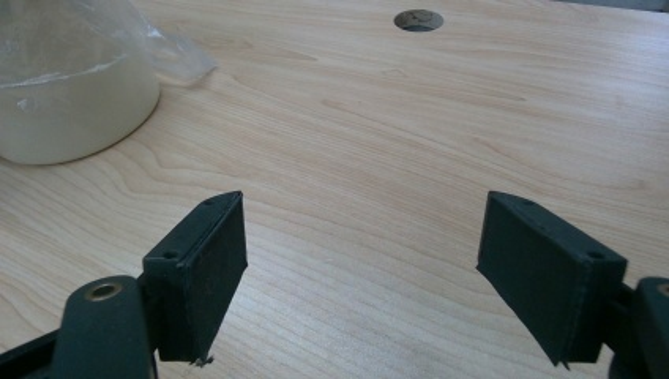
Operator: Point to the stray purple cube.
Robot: Can't see any stray purple cube.
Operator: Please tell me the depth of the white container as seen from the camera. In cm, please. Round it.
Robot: Approx. 21 cm.
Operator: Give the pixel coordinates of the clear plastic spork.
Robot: Not in the image.
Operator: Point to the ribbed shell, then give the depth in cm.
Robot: Not in the image.
